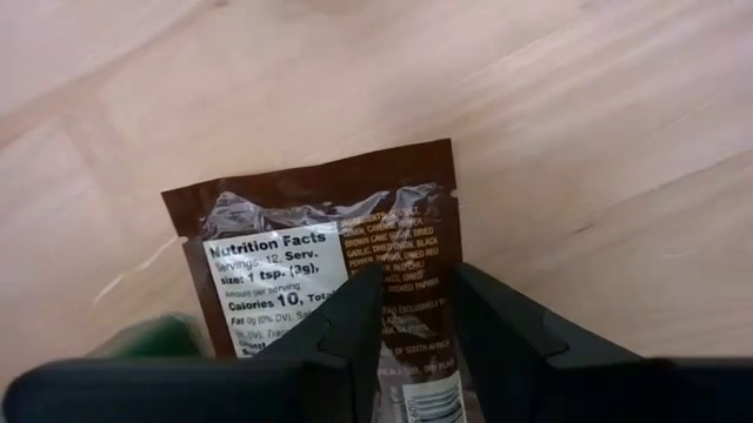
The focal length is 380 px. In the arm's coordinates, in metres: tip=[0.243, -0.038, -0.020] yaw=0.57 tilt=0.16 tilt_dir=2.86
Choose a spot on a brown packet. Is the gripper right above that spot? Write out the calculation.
Brown packet: at (318, 240)
Going straight down, the gripper lands at: (414, 281)
Offset right in the image ≈ -0.025 m
Offset up in the image ≈ 0.014 m
Image right, in the arm's axes = (cos(yaw), sin(yaw)) = (cos(0.57), sin(0.57)) = (0.842, 0.540)
Image up, in the arm's axes = (-sin(yaw), cos(yaw)) = (-0.540, 0.842)
Move = offset right × image right + offset up × image up = -0.025 × (0.842, 0.540) + 0.014 × (-0.540, 0.842) = (-0.029, -0.002) m
Goal = tip + move = (0.243, -0.038) + (-0.029, -0.002) = (0.214, -0.040) m
Length of the move = √((-0.029)² + (-0.002)²) = 0.029 m
Lined up (within 0.02 m)? 0.029 ≥ 0.02, so no
